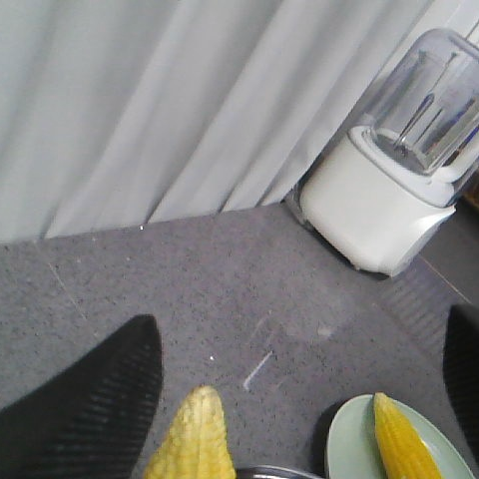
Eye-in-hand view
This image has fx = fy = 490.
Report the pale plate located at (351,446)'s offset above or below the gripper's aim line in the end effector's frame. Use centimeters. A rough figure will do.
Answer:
32cm down.
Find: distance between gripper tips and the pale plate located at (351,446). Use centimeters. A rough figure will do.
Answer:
42cm.
